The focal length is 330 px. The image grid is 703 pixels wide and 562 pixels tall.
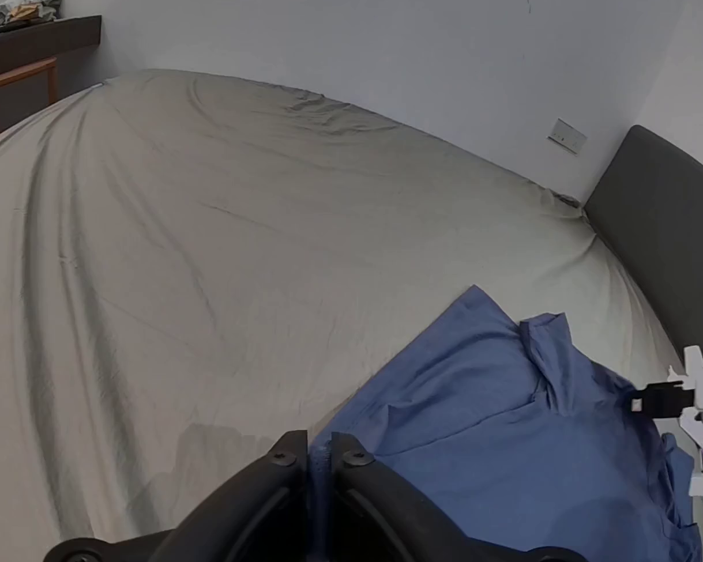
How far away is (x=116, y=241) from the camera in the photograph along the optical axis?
0.340 m

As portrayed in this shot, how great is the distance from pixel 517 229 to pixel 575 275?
0.627 ft

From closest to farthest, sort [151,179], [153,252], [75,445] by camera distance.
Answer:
[75,445] < [153,252] < [151,179]

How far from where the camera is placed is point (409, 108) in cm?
112.1

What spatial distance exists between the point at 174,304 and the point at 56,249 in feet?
0.625

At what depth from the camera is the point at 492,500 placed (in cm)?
25.6

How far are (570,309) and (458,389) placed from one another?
0.403 meters

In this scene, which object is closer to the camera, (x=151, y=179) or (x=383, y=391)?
(x=383, y=391)

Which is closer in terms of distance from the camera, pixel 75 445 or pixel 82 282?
pixel 75 445

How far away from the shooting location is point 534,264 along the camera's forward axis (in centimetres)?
65.3

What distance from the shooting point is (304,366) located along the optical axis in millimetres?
313

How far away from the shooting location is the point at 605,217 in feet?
3.636

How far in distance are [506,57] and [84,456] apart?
57.64 inches

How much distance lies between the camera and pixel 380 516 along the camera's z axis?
63 millimetres

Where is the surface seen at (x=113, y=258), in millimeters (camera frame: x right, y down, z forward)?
(-281, -29, 322)

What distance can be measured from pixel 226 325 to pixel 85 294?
16.7cm

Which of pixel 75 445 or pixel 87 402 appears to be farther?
pixel 87 402

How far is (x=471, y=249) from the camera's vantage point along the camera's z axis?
59.3 cm

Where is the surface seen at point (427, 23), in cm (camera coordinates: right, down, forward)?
(28.4, -89.7, 90.4)

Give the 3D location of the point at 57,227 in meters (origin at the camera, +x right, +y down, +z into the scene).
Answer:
(-0.393, -0.076, 0.319)

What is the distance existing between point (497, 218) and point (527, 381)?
1.613ft

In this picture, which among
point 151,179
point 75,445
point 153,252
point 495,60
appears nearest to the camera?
point 75,445

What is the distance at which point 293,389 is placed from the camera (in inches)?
11.45
